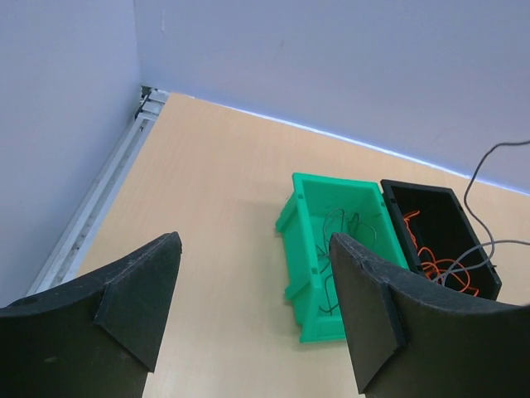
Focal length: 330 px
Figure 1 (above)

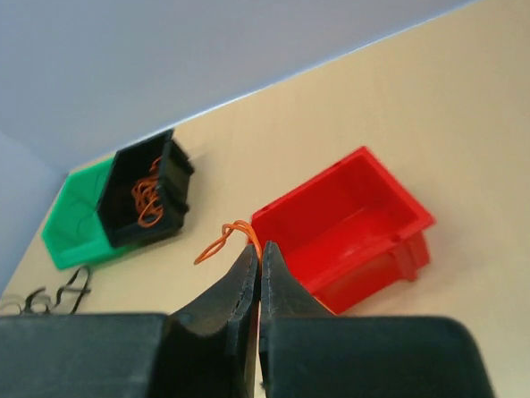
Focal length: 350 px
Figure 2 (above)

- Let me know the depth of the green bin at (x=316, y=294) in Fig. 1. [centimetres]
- Roughly 30.8 centimetres.
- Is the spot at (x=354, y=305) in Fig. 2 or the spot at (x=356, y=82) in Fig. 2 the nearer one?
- The spot at (x=354, y=305) in Fig. 2, it seems.
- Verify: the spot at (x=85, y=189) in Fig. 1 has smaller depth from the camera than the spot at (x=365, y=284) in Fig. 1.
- nope
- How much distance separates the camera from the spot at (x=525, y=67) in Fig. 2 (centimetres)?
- 42.0 centimetres or so.
